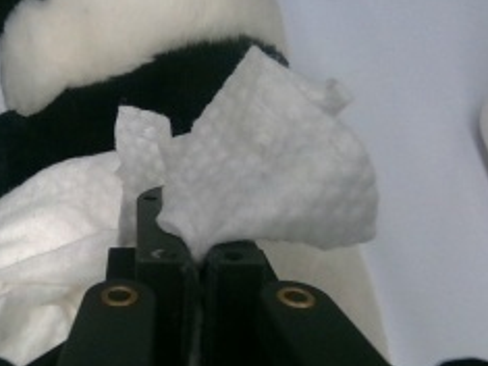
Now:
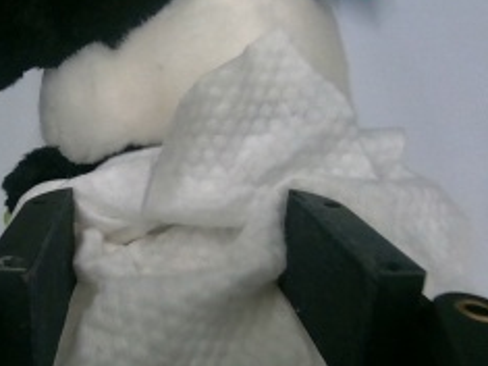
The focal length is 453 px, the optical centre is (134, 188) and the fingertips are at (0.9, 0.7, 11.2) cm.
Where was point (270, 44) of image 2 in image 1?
out of view
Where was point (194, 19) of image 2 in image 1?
out of view
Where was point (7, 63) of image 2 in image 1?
out of view
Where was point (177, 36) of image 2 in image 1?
out of view
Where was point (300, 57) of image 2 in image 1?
out of view
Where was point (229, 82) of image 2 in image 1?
[147, 19]
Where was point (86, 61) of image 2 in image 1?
[21, 15]
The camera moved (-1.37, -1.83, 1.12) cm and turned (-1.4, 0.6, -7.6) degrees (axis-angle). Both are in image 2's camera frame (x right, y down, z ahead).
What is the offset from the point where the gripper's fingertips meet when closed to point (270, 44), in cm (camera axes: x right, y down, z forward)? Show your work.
Same point in image 1: out of view, so can't triangulate
Estimated depth ≈ 9.1 cm
Right of the camera = (x − centre x) × depth ÷ focal length = (270 − 134) × 9.1 ÷ 453 = 2.7 cm
Down from the camera = (y − centre y) × depth ÷ focal length = (44 − 188) × 9.1 ÷ 453 = -2.9 cm
From the fingertips = (right, down, depth) − fingertips = (2.7, -2.9, 9.1) − (0.9, 0.7, 11.2) = (1.8, -3.6, -2.1) cm
Would closing now pinch that exact spot? no
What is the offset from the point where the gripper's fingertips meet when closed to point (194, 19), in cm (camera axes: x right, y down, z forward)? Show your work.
Same point in image 1: out of view, so can't triangulate
Estimated depth ≈ 11.2 cm
Right of the camera = (x − centre x) × depth ÷ focal length = (194 − 134) × 11.2 ÷ 453 = 1.5 cm
Down from the camera = (y − centre y) × depth ÷ focal length = (19 − 188) × 11.2 ÷ 453 = -4.2 cm
From the fingertips = (right, down, depth) − fingertips = (1.5, -4.2, 11.2) − (0.9, 0.7, 11.2) = (0.6, -4.9, 0.0) cm
Would closing now pinch that exact spot? no
